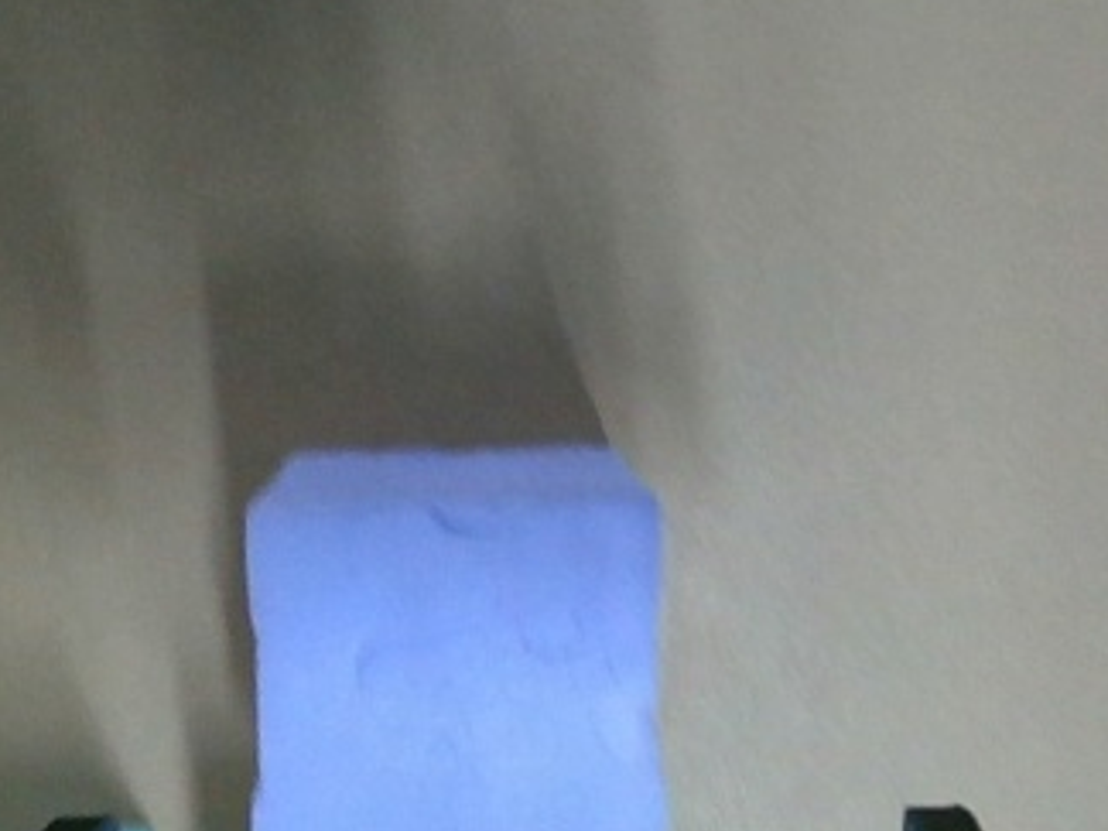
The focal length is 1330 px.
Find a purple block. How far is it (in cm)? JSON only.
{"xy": [453, 603], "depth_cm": 17.1}
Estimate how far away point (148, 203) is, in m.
0.233
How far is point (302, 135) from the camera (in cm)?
23.5
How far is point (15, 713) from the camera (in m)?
0.235
